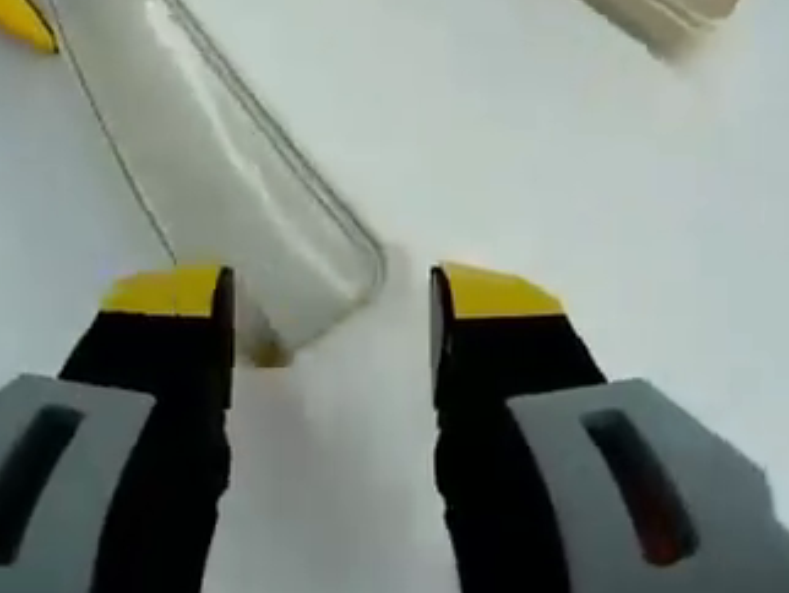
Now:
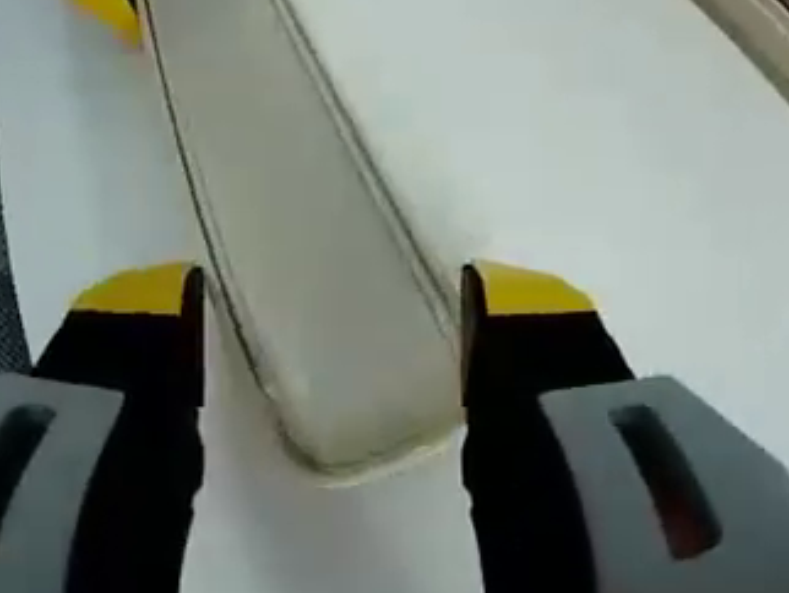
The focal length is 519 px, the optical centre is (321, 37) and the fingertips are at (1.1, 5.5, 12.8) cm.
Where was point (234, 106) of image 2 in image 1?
[142, 92]
